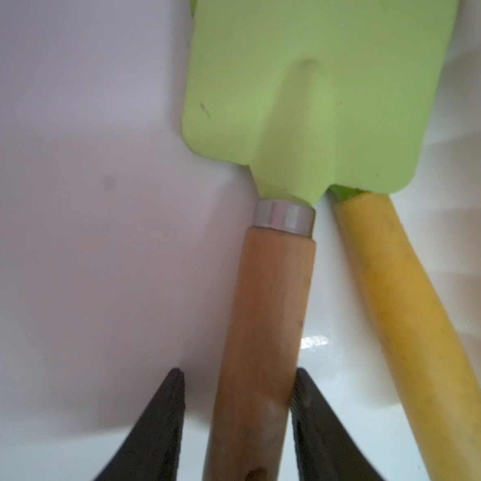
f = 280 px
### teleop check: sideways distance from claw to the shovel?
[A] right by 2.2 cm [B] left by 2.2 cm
[A]

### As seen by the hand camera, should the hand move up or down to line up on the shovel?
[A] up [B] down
[A]

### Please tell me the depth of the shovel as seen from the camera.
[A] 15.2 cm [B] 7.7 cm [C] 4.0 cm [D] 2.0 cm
[B]

